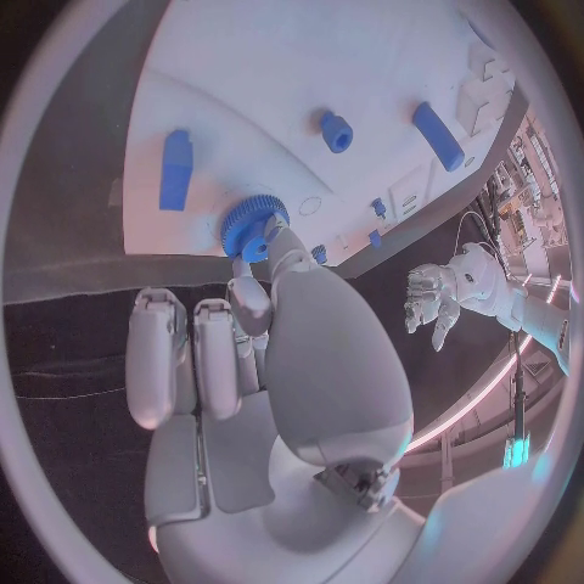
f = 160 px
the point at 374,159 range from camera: 102 mm
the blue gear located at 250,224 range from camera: 117 mm
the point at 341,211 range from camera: 172 mm
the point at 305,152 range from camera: 79 mm
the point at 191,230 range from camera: 112 mm
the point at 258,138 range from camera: 73 mm
